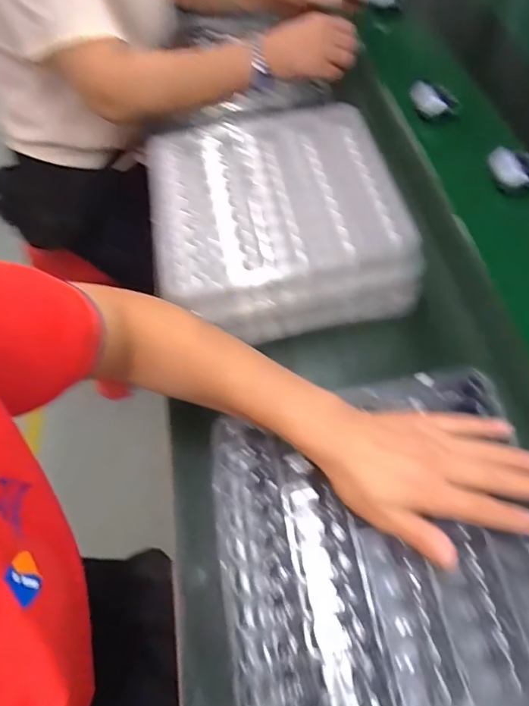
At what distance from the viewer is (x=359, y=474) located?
0.343 metres

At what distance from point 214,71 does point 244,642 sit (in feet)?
2.239

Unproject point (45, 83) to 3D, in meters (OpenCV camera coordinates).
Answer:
(-0.333, -0.414, 0.797)

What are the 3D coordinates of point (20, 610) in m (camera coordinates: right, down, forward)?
(-0.117, 0.126, 0.237)

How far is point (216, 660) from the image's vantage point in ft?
1.191

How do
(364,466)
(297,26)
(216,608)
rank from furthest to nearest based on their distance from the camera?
(297,26) → (216,608) → (364,466)

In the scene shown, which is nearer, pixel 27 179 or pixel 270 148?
pixel 270 148

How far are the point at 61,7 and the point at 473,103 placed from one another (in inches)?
22.76

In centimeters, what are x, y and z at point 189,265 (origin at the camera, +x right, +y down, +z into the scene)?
(-7.1, -8.5, 48.7)

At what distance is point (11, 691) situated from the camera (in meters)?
0.229

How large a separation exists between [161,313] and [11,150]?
645 millimetres

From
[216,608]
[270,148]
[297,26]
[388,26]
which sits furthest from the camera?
[388,26]

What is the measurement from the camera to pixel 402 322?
528 millimetres

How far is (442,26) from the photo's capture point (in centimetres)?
98.2

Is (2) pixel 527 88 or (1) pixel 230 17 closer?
(1) pixel 230 17

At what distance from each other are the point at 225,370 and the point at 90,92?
501 mm

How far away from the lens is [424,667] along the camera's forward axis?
0.308 metres

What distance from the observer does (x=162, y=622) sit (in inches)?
19.12

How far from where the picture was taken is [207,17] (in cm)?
91.7

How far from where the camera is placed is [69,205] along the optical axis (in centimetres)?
90.6

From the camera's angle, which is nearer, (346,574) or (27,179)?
(346,574)

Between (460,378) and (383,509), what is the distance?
15.1 cm

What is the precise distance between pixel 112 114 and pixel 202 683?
26.64 inches
